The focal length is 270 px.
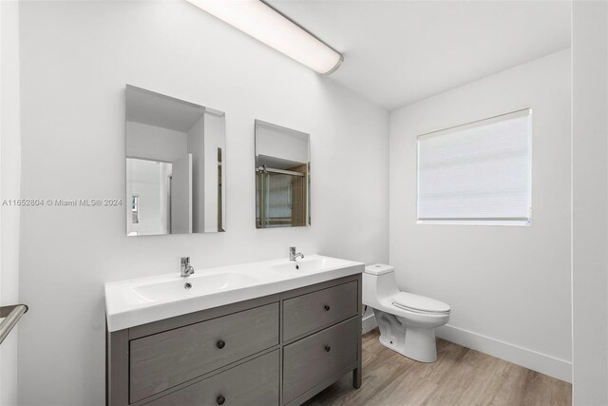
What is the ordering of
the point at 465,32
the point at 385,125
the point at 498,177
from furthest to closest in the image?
the point at 385,125, the point at 498,177, the point at 465,32

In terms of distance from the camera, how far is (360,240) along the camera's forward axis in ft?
9.06

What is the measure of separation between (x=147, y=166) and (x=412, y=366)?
2446mm

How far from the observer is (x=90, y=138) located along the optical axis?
1332mm

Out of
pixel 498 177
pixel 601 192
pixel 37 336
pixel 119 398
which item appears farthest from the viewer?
pixel 498 177

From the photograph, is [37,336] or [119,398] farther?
[37,336]

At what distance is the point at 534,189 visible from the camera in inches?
86.3

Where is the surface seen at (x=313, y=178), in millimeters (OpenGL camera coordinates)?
(88, 217, -2354)

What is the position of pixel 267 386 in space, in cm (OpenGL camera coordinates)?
(-19, -96, -140)

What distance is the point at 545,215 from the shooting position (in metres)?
2.13

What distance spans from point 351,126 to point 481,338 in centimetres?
232

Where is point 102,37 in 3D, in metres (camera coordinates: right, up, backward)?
(-1.03, 0.84, -1.36)

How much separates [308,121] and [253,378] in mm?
1888

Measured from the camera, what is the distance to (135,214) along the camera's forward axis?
4.75 feet

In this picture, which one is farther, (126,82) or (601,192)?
(126,82)

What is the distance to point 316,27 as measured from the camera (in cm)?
187

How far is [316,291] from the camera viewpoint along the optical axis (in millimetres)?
1650

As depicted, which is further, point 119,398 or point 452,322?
point 452,322

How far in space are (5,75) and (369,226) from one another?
2.72 meters

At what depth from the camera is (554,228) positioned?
209cm

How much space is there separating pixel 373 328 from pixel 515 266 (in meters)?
1.44

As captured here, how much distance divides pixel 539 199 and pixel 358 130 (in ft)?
5.39

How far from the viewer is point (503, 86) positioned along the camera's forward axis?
7.75ft
